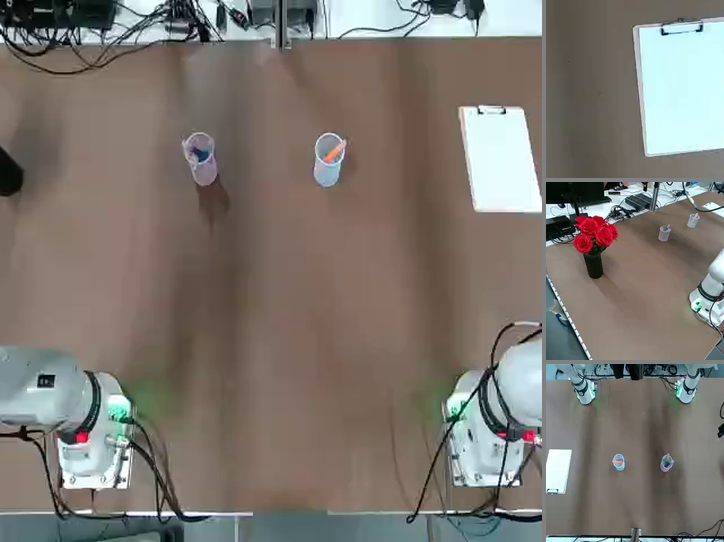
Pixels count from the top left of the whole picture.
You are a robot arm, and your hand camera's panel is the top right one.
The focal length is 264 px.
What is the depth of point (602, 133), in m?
0.621
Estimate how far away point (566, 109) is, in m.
0.613
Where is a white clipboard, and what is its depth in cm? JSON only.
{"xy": [687, 88], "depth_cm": 60.9}
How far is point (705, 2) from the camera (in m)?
0.591
